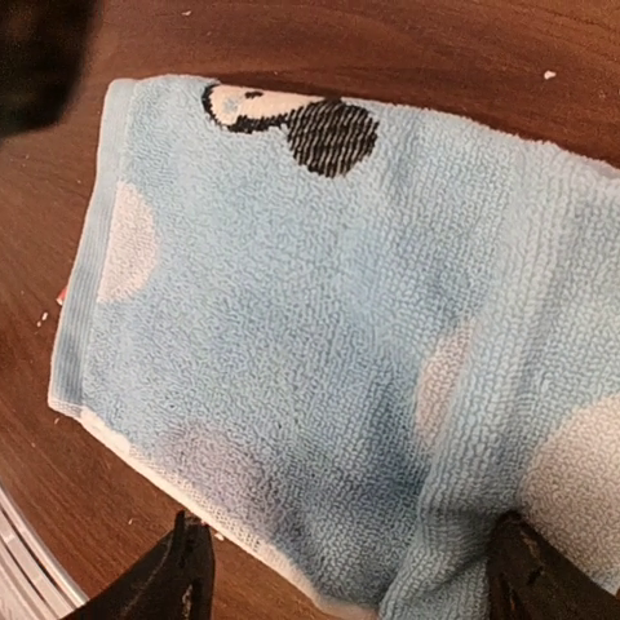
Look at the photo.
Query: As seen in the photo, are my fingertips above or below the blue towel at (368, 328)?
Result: below
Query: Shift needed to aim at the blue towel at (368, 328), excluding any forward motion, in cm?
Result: right 0, up 4
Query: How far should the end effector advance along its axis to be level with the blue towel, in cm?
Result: 3
